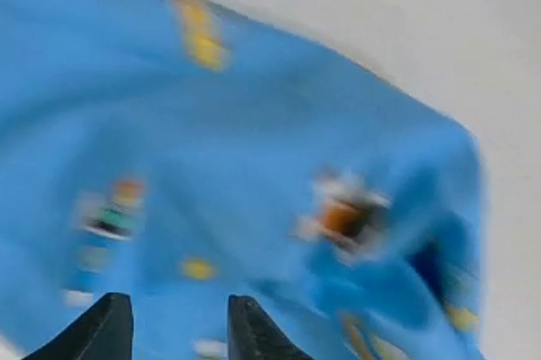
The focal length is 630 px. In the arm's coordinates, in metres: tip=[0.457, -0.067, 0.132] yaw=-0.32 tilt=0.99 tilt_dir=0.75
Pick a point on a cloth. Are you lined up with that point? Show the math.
Cloth: at (52, 127)
Going straight down, the gripper lands at: (7, 264)
Error right in the picture ~ 0.019 m
Error up in the picture ~ 0.054 m
Picture right, in the arm's axes = (cos(yaw), sin(yaw)) = (cos(-0.32), sin(-0.32)) = (0.949, -0.315)
Picture up, in the arm's axes = (-sin(yaw), cos(yaw)) = (0.315, 0.949)
Move = error right * picture right + error up * picture up = 0.019 * (0.949, -0.315) + 0.054 * (0.315, 0.949) = (0.035, 0.045) m
New position = tip + move = (0.457, -0.067) + (0.035, 0.045) = (0.492, -0.022) m
Length of the move = sqrt(0.035**2 + 0.045**2) = 0.057 m
Lined up (within 0.02 m)? 0.057 >= 0.02, so no
